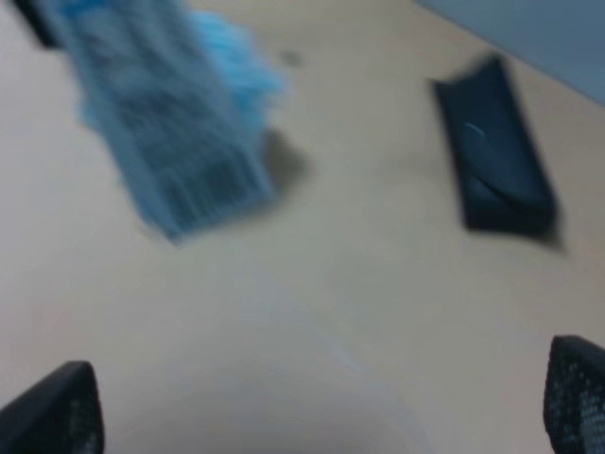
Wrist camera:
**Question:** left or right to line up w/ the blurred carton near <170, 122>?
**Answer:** Left, I think.

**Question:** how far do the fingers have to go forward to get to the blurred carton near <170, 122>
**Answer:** Roughly 7.0 centimeters.

